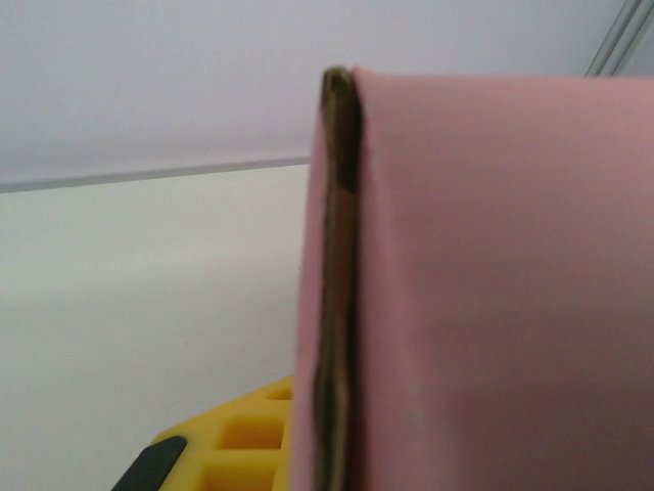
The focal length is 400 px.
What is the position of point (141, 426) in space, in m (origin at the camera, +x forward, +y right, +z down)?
(0.240, -0.110, 0.109)

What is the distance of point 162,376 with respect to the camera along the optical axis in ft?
0.87

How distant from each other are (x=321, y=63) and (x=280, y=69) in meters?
0.05

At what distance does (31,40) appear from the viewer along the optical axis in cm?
35.9

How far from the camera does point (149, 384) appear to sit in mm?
261

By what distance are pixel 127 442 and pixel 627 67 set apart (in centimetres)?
79.8

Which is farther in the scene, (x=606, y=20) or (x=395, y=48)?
(x=606, y=20)

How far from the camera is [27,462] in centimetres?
21.8

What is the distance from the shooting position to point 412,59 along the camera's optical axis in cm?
51.9

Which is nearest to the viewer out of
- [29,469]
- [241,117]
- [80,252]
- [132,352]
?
[29,469]

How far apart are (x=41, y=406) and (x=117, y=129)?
30.6 centimetres

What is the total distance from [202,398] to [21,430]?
0.330 feet

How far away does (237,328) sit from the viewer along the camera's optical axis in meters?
0.30

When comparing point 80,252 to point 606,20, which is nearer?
point 80,252

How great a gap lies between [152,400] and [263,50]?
0.37 meters

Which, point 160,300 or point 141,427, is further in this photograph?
point 160,300

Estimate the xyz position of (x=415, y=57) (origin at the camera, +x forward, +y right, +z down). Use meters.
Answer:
(0.518, 0.119, -0.244)

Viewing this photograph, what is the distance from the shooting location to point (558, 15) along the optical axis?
55.5 centimetres

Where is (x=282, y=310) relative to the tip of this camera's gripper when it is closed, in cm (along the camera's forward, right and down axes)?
(23.0, -3.5, 1.8)

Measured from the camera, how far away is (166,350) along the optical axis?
0.28m

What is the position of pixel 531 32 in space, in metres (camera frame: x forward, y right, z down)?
(0.558, 0.293, -0.300)

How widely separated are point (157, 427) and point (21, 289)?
0.530ft

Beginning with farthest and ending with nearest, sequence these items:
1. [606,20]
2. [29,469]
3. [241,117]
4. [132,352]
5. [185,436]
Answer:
[606,20], [241,117], [132,352], [29,469], [185,436]

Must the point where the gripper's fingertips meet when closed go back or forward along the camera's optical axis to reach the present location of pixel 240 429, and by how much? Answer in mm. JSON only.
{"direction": "back", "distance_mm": 23}

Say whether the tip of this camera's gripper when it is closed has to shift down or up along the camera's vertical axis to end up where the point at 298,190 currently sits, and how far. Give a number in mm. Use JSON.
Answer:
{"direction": "up", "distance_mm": 96}

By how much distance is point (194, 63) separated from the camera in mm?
424

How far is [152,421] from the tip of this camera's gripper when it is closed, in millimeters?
198
